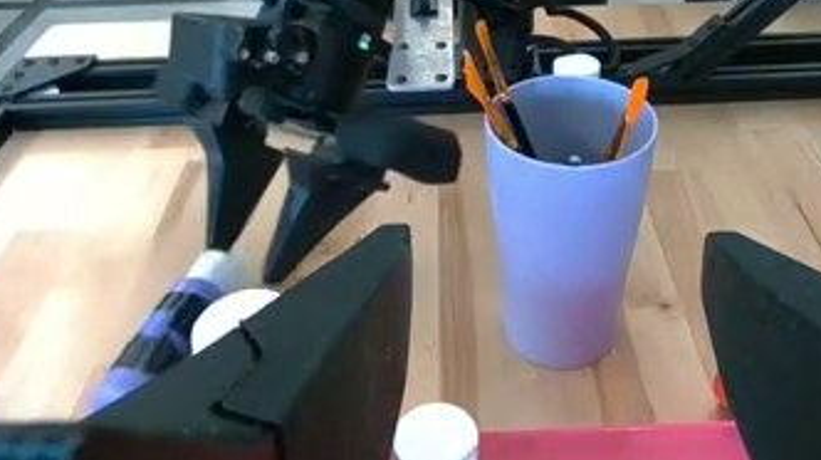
Q: How long do you think the lilac cup near (565, 208) is? In inches, please.
A: About 5.6 inches.
Q: How wide must the gripper open to fit around the lilac cup near (565, 208)? In inches, please.
A: Maybe 2.5 inches.
Q: Guess how far the lilac cup near (565, 208) is from the lens. In inches, please.
A: The camera is 13.4 inches from the lilac cup near (565, 208).
